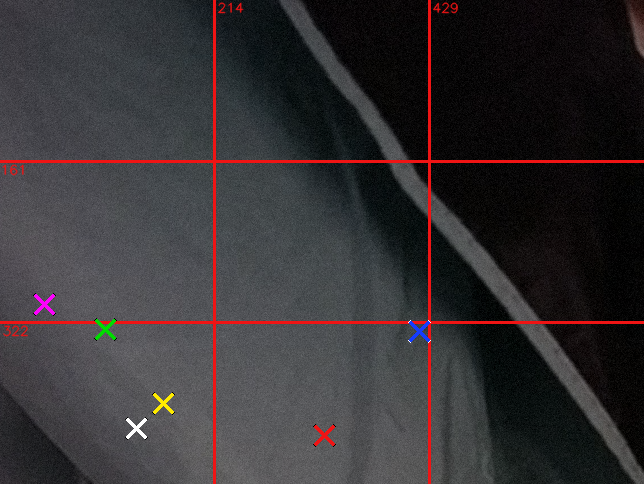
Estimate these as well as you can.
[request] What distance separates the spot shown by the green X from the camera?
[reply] Approx. 72 mm.
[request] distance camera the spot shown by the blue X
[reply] Approx. 84 mm.
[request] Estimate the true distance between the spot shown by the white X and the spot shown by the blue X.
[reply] Approx. 32 mm.
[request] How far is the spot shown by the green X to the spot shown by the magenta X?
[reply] Approx. 7 mm.
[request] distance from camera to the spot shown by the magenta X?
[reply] Approx. 73 mm.
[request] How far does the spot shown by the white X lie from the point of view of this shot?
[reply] Approx. 68 mm.
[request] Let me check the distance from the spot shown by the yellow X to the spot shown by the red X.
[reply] Approx. 16 mm.
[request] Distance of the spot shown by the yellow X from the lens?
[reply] Approx. 69 mm.
